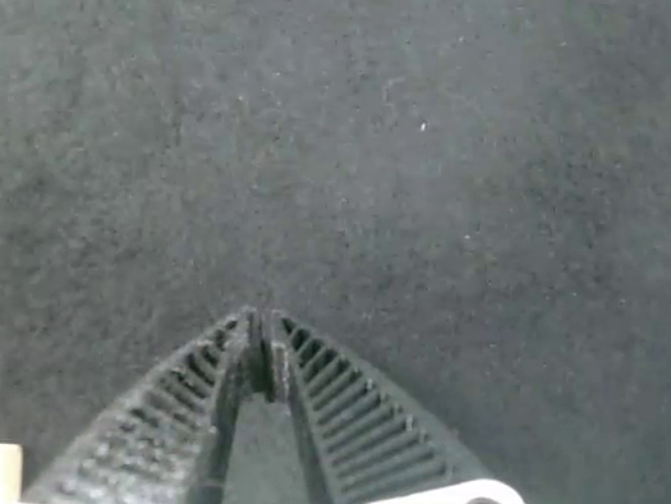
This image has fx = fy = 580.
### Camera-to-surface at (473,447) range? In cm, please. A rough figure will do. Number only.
14

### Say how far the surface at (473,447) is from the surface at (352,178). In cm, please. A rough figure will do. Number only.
7

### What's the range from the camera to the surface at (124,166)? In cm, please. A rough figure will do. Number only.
15

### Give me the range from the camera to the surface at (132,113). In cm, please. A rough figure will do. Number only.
15

